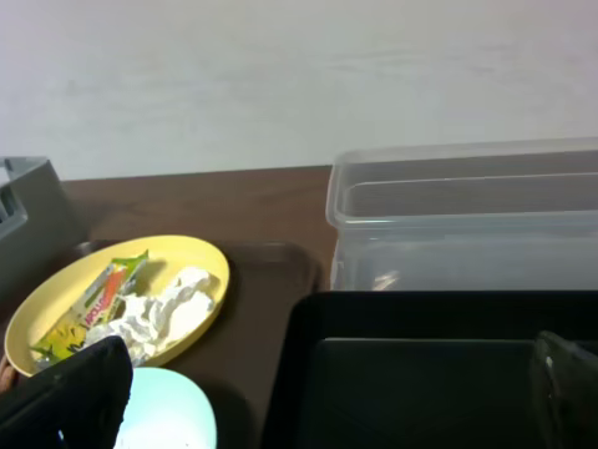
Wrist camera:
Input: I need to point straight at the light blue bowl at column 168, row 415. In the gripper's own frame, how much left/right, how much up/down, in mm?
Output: left by 97 mm, down by 146 mm
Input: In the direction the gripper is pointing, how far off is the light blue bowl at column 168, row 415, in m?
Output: 0.108 m
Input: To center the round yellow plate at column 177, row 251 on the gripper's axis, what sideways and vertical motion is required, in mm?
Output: left by 152 mm, down by 131 mm
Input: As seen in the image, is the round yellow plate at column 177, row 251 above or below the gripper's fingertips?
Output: above
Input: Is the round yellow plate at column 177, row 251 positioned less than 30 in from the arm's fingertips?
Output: yes
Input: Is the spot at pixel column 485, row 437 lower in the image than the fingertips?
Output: yes
